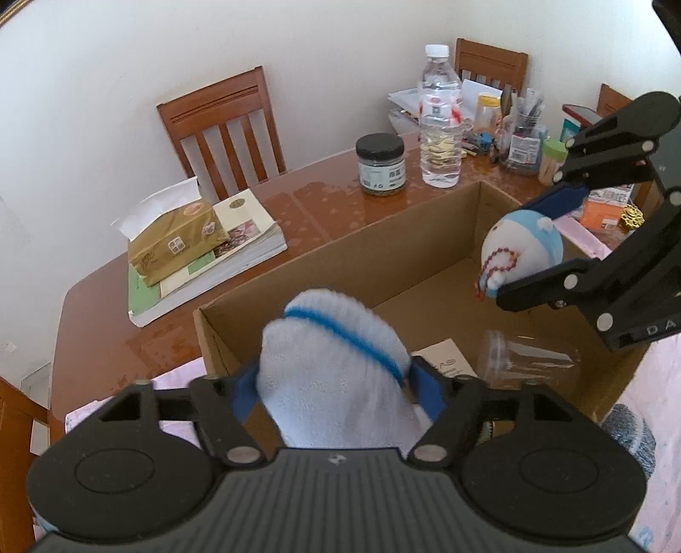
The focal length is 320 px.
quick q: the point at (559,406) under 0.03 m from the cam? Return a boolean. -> false
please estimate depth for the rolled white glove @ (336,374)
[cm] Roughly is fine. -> 12 cm
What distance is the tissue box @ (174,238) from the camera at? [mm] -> 357 mm
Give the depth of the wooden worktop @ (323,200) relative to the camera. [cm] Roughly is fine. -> 48 cm
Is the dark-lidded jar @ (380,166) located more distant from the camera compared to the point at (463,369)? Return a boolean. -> true
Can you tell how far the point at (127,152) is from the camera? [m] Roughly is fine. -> 0.87 m
